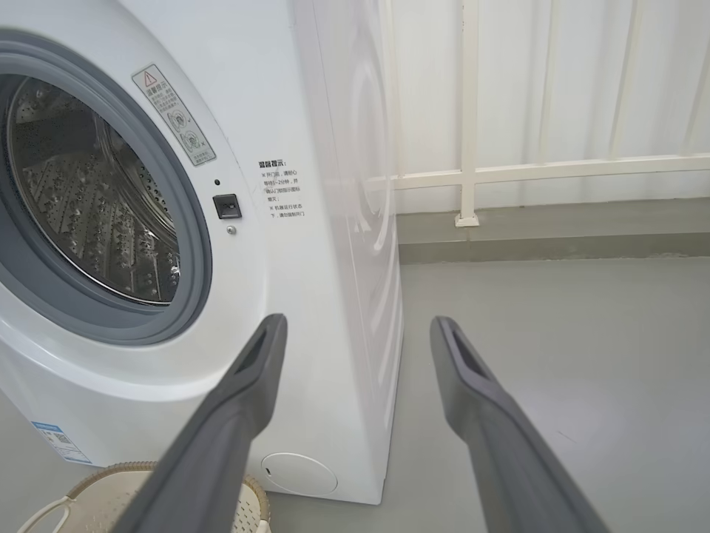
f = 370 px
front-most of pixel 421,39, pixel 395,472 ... Pixel 395,472
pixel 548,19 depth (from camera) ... 33.5 inches
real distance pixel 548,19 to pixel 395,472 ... 40.9 inches
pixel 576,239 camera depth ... 37.1 inches
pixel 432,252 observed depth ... 40.8 inches
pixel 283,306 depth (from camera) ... 13.1 inches
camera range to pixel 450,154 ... 40.1 inches
